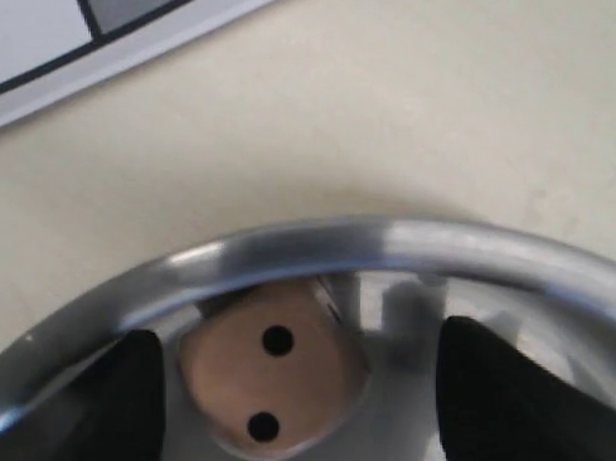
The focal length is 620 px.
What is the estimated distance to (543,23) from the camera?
0.131m

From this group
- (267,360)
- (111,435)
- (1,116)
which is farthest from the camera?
(1,116)

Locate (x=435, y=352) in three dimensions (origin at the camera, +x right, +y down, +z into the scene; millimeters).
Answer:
(27, 26, 137)

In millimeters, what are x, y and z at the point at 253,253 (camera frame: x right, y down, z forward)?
(-8, 4, 95)

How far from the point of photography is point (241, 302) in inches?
4.28

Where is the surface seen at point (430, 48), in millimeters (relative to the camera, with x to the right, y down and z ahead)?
(25, -38, 131)

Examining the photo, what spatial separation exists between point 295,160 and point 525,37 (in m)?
0.054

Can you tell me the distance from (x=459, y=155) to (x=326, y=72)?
0.033 metres

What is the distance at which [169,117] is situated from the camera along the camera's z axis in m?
0.132

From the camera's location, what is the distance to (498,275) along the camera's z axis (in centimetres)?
9.5

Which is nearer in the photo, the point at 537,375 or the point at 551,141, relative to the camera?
the point at 537,375

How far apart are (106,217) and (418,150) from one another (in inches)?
2.73

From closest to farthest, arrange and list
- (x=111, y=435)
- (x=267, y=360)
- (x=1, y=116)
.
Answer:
(x=111, y=435) < (x=267, y=360) < (x=1, y=116)

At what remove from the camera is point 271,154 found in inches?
5.25

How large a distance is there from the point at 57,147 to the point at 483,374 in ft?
0.319

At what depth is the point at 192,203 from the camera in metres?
0.134

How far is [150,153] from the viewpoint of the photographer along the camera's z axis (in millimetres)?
133

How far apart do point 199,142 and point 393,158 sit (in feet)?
0.137

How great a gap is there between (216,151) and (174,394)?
0.054m

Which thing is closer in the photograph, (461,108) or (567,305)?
(567,305)

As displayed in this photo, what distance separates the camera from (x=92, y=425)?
8.0 centimetres

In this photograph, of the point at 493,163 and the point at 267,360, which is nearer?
the point at 267,360

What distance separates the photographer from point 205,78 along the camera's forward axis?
0.131 metres
